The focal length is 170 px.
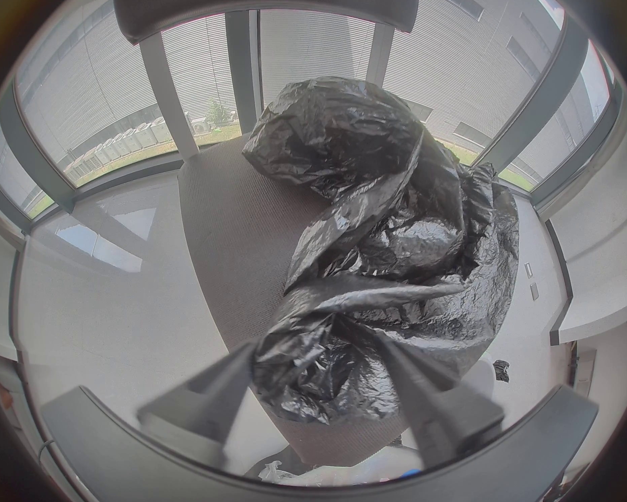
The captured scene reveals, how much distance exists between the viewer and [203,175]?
0.583ft

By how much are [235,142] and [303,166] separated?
0.128 meters

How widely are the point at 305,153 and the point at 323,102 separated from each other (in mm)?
39

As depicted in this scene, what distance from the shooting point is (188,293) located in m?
0.486

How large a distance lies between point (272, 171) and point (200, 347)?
1.865 ft

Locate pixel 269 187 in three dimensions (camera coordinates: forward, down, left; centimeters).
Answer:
(15.8, -6.1, 4.2)

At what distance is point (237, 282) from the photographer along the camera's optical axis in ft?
0.417

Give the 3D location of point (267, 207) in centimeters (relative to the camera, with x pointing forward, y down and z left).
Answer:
(14.9, -3.8, 4.1)

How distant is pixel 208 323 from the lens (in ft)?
1.535

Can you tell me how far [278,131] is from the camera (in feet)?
0.366

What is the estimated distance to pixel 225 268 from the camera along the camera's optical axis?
0.428 ft

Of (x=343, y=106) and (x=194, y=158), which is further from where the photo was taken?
(x=194, y=158)

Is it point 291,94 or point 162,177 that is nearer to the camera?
point 291,94

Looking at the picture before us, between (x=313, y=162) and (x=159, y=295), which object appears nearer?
(x=313, y=162)

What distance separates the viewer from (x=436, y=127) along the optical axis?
646 millimetres

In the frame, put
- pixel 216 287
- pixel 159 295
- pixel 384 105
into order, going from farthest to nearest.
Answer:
pixel 159 295 > pixel 216 287 > pixel 384 105

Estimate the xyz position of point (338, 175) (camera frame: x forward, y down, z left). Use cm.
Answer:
(12.8, -5.9, -1.9)

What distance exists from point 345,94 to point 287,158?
0.063m

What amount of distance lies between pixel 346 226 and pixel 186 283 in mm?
609

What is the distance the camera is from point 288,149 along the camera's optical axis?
4.63 inches

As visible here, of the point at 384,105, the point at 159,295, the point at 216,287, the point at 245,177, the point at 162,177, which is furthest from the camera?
the point at 162,177

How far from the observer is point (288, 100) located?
107mm

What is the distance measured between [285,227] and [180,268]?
57.3 centimetres
